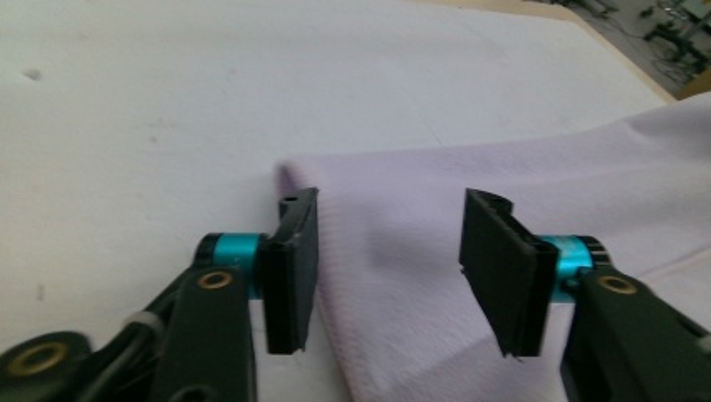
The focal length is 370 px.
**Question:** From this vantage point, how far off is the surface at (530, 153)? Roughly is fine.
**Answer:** The surface at (530, 153) sits about 0.23 meters away.

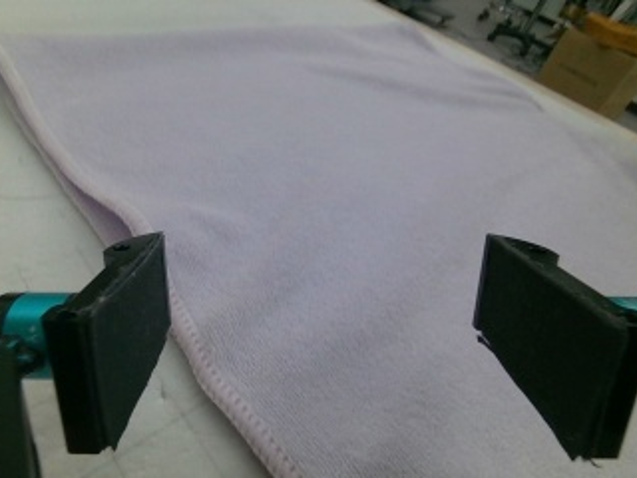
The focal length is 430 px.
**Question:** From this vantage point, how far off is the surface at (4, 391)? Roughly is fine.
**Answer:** The surface at (4, 391) sits about 0.05 meters away.

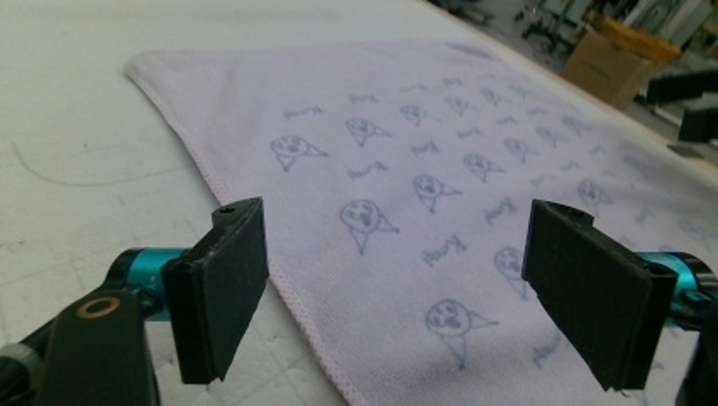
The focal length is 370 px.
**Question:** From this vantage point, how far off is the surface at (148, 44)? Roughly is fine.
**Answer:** The surface at (148, 44) sits about 0.24 meters away.

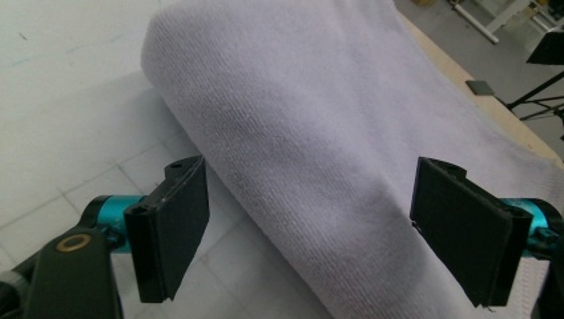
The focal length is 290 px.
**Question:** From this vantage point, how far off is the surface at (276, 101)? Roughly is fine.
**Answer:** The surface at (276, 101) sits about 0.10 meters away.

